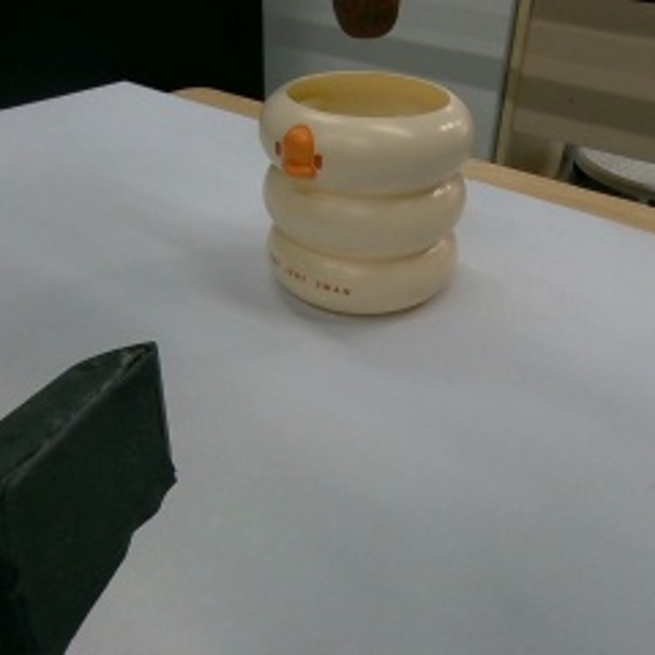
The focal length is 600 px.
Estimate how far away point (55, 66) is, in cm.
109.9
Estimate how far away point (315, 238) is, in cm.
27.6
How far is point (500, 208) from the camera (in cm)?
41.8
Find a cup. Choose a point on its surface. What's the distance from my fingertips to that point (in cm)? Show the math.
Where the fingertips would meet: at (433, 361), depth ≈ 11.2 cm
Cup: at (364, 192), depth ≈ 26.0 cm
Forward = object depth − fingertip depth = 26.0 − 11.2 = 14.8 cm
Right of the fingertips ≈ -1.8 cm
Down from the fingertips ≈ -6.5 cm
Straight-line distance = √(forward² + right² + down²) = √(14.8² + (-1.8)² + (-6.5)²) = 16.3 cm
